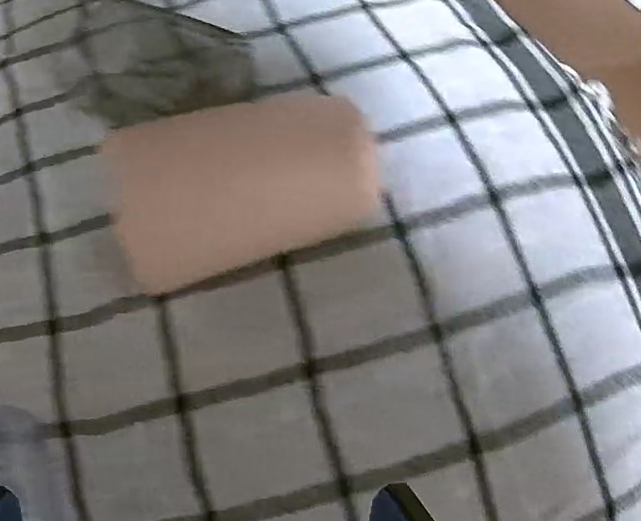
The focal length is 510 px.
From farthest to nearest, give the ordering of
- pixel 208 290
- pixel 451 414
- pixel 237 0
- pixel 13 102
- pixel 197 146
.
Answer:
pixel 237 0 > pixel 13 102 > pixel 208 290 > pixel 451 414 > pixel 197 146

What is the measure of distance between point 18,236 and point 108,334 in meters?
0.085

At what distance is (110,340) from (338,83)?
0.625 feet

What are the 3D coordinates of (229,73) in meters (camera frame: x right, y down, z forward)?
(-0.039, -0.091, 0.234)

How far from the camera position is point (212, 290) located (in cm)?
23.3

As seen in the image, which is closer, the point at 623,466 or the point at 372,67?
the point at 623,466

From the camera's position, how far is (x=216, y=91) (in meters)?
0.232

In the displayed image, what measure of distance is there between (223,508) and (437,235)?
0.523ft

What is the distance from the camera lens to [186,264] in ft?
0.632

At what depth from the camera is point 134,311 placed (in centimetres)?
22.8

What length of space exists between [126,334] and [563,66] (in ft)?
1.013

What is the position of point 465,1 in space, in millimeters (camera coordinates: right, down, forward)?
(113, -186, 326)

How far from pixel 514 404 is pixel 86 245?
22.1cm

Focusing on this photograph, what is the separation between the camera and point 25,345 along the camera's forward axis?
0.219 meters

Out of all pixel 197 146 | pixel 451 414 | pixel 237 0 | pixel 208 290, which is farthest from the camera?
pixel 237 0

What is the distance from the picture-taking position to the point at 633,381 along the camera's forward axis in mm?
220

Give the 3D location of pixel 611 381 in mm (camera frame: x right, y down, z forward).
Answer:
(147, 50, 219)

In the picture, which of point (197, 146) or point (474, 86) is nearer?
point (197, 146)

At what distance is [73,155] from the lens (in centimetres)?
26.7

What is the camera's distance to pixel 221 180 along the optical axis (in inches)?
7.34

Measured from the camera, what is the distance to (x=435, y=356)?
0.730ft

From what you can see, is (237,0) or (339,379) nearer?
(339,379)

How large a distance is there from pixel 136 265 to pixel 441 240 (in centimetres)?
14.3
